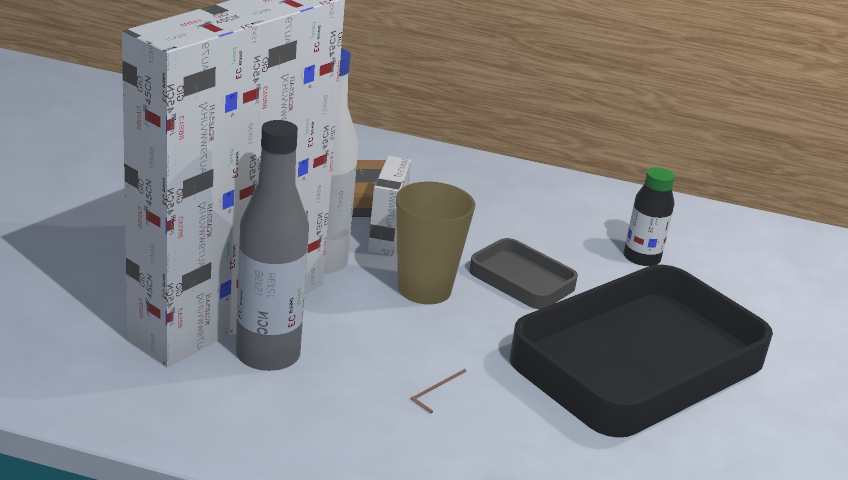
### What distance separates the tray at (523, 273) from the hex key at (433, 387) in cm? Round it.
23

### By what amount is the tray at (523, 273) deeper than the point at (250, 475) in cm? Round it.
31

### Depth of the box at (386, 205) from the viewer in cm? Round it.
131

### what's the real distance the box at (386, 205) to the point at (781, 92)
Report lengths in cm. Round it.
66

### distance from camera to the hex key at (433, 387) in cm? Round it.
115

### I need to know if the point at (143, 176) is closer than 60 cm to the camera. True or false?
False

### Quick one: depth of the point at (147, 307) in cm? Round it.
112

